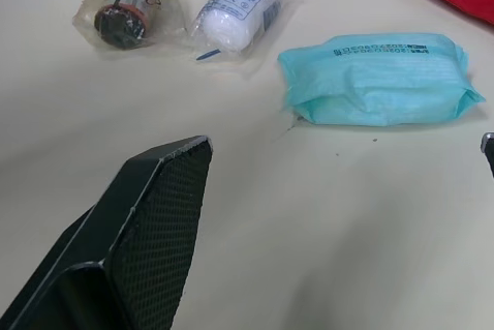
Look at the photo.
[request] Quick question, how long is the light blue packet at (369, 80)?
[reply] I'd put the light blue packet at (369, 80) at 95 mm.
